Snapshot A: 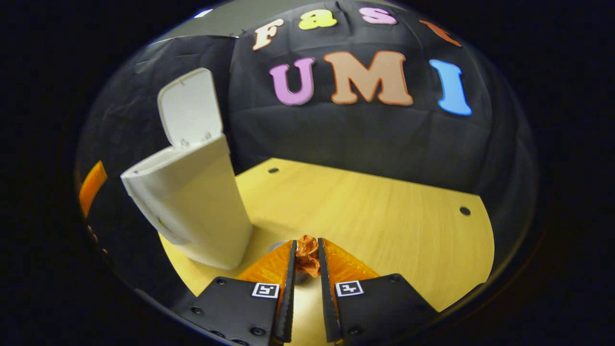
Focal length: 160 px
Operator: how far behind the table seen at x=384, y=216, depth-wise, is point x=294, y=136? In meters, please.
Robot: 0.412 m.
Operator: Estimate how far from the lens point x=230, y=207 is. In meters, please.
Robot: 0.273 m.
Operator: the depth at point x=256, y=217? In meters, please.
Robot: 0.425 m.
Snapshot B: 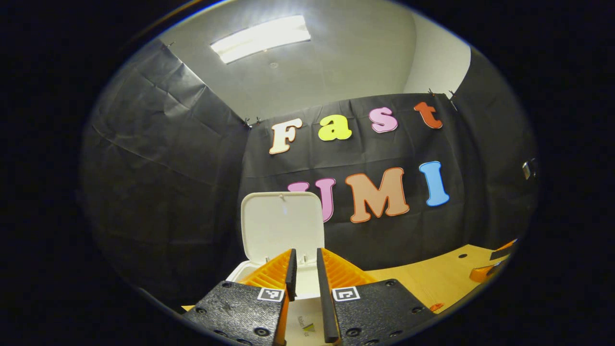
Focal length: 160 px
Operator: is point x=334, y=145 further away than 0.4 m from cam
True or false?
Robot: True.
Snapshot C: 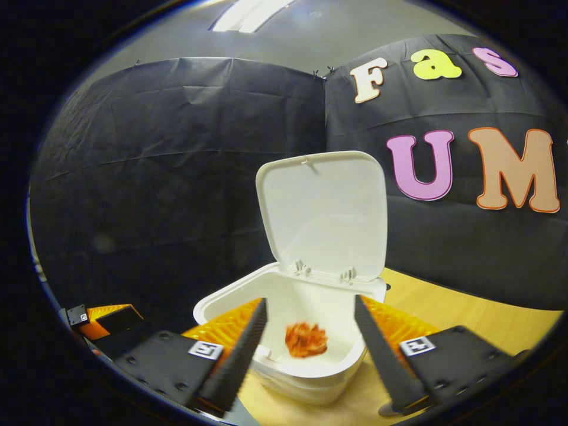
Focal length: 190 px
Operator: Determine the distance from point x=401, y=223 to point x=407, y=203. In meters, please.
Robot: 0.100 m.
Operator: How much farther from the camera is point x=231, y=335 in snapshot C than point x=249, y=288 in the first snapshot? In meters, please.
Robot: 0.023 m.
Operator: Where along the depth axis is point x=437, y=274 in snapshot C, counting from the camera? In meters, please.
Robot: 0.526 m.
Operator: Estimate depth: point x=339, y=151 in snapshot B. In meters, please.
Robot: 0.875 m.
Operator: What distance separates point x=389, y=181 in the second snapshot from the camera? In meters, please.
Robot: 0.722 m.
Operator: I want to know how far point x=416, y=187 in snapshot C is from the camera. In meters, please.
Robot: 0.630 m.
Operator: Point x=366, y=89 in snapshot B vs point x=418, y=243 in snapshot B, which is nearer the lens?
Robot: Point x=418, y=243 in snapshot B.
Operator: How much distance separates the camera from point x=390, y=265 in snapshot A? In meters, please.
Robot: 0.244 m.
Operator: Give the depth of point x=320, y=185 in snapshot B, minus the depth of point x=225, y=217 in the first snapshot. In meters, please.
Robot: 0.598 m.
